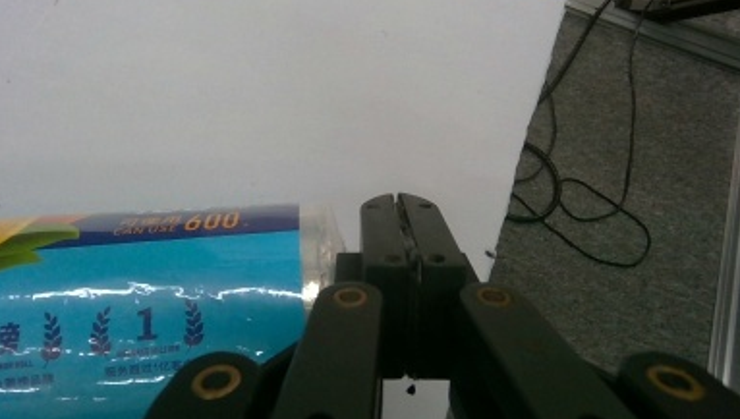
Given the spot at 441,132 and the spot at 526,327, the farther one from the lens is the spot at 441,132.
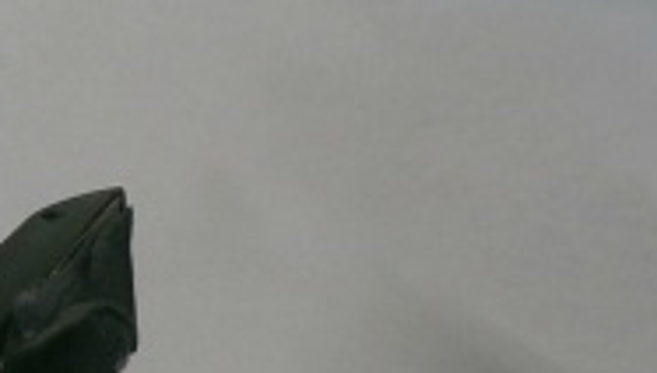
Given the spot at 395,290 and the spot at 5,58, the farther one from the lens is the spot at 5,58.
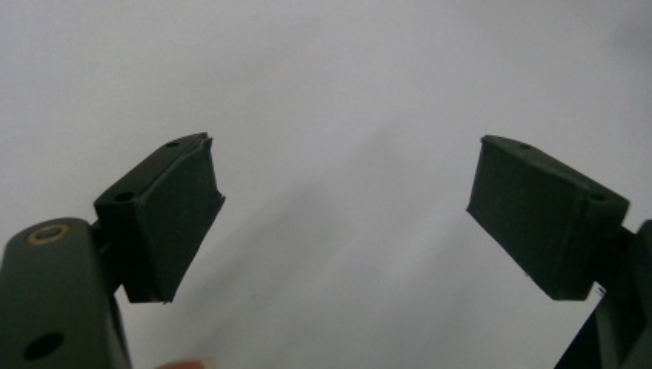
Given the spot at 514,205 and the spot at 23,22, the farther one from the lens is the spot at 23,22.
